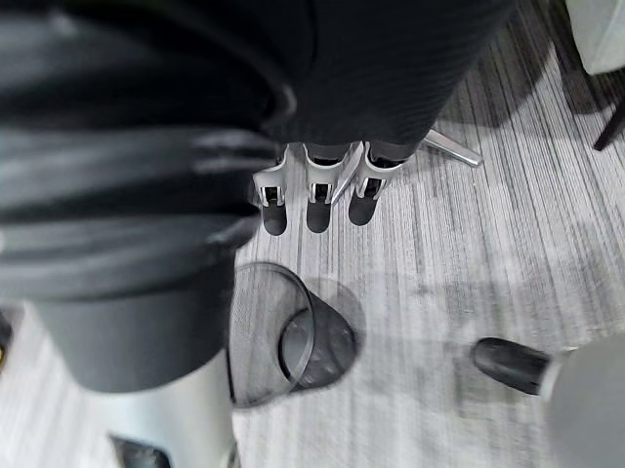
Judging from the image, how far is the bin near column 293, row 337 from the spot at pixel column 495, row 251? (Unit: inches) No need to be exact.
around 17 inches
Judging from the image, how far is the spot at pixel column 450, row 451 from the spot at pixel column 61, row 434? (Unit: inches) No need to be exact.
around 45 inches
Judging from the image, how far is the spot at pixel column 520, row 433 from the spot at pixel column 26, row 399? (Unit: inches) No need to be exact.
around 62 inches
